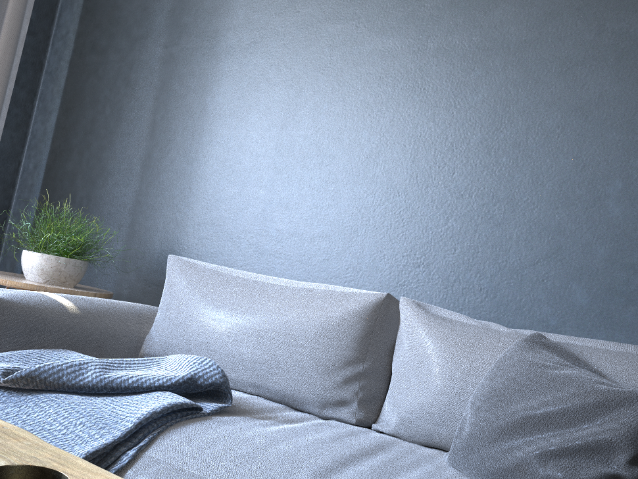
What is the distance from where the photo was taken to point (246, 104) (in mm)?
2416

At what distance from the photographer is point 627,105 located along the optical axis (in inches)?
68.4

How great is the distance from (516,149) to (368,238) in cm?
57

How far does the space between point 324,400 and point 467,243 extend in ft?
2.27

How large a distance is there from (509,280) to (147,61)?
6.35ft

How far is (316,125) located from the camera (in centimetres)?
224

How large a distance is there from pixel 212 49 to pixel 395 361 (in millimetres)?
1649

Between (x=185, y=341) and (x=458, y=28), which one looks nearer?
(x=185, y=341)

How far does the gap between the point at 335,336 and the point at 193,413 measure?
0.47m

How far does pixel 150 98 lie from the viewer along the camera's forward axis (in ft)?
8.81

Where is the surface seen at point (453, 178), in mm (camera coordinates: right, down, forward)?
(447, -202, 1945)

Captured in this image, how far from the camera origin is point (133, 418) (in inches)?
49.2

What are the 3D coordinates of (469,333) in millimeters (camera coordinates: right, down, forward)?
(386, 241, 1498)

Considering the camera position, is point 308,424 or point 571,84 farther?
point 571,84

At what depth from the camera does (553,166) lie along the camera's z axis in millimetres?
1804

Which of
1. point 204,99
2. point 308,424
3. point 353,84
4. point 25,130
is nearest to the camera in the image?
point 308,424

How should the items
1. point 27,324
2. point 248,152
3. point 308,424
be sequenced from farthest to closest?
point 248,152
point 27,324
point 308,424

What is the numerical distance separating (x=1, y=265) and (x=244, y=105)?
1596 millimetres

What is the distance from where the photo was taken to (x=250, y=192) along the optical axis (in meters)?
2.33

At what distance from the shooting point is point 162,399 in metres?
1.34

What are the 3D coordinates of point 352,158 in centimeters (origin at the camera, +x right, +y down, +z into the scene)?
(12, -30, 214)

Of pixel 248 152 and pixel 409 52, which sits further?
pixel 248 152

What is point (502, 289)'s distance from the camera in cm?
181
